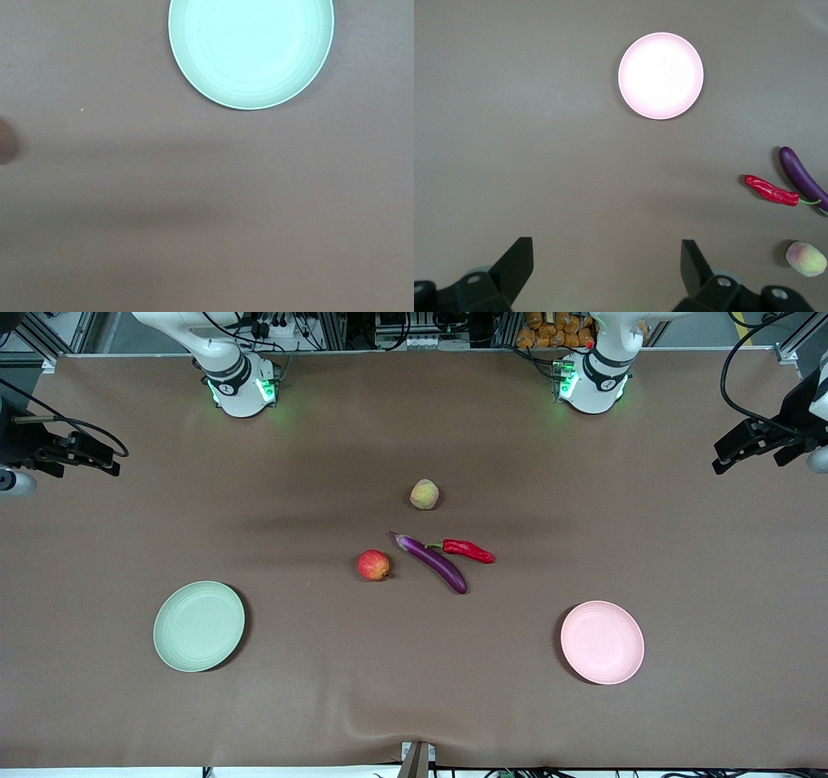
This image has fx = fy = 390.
In the actual world, the spot at (277,117) is how far from the green plate at pixel (251,24)? A rough figure will do. Looks like 14cm.
Say which is nearer to the lens: the spot at (73,274) or the green plate at pixel (251,24). The green plate at pixel (251,24), I think.
depth from camera for the spot at (316,246)
A rough figure will do. Roughly 61cm from the viewpoint.
Give the depth of the spot at (408,108) relative to the camera. A rough figure will do. 56cm.
Checking: how far is the spot at (277,117) from my camera right now? A rough figure will do. I'd estimate 58cm.
